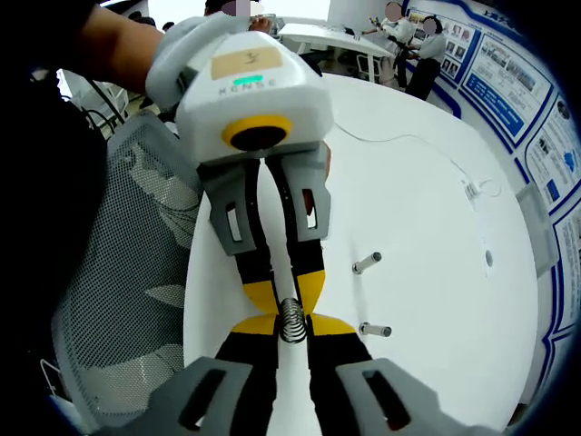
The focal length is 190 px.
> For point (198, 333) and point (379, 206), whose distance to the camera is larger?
point (379, 206)
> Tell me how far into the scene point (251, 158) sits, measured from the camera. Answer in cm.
11.0 cm
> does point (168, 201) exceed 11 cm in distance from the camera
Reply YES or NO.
YES
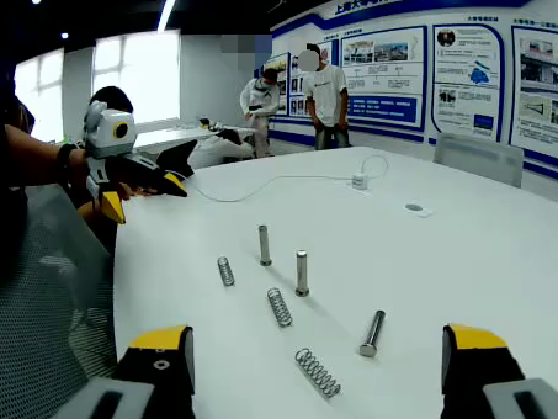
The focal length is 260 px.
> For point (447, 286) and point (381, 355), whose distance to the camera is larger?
point (447, 286)
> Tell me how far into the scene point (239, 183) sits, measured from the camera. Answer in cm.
74.4 cm
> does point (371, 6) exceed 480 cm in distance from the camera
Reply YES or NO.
NO
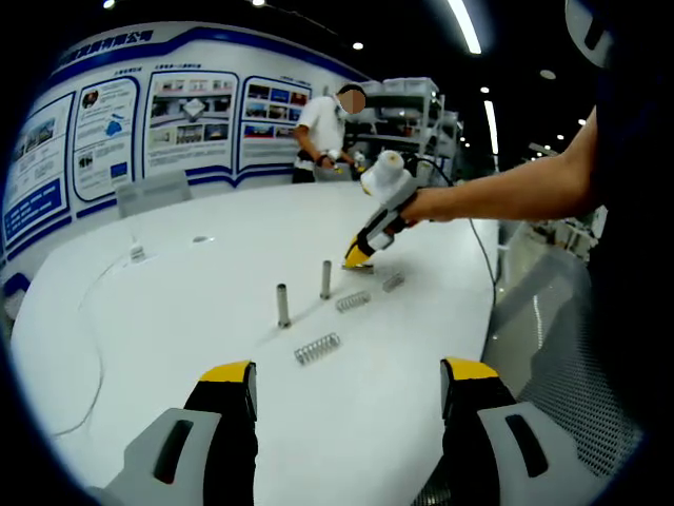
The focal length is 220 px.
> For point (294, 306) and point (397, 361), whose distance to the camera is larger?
point (294, 306)
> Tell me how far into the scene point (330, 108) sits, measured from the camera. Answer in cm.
134.6 cm
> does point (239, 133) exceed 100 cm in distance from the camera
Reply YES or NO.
YES
